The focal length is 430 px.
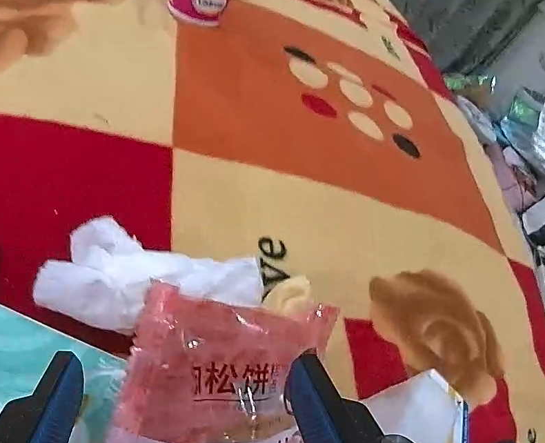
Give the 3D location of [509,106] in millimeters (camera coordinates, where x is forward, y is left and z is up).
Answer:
(1999, -1311, 633)

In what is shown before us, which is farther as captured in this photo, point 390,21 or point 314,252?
point 390,21

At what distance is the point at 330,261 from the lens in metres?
0.249

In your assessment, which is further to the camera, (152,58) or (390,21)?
(390,21)

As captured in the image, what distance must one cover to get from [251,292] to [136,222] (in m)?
0.073

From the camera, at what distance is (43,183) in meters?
0.183

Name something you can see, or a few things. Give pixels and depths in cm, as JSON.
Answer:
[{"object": "crinkled pink plastic snack wrapper", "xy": [219, 397], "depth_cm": 12.0}, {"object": "crumpled white tissue", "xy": [123, 272], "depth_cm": 14.7}]

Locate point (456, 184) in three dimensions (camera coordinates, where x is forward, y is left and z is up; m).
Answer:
(0.404, -0.188, 0.040)

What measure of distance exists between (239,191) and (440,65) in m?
2.444

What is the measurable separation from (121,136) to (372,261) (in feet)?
0.558

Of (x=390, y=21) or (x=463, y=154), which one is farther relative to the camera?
(x=390, y=21)

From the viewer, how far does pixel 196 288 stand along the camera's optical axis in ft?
0.482

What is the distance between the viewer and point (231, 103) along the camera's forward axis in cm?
28.7

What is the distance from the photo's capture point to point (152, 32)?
0.969 feet

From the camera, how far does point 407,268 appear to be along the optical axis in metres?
0.282

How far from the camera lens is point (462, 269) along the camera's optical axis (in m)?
0.323

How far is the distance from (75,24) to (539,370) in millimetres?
477

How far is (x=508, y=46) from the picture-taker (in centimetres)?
203.3
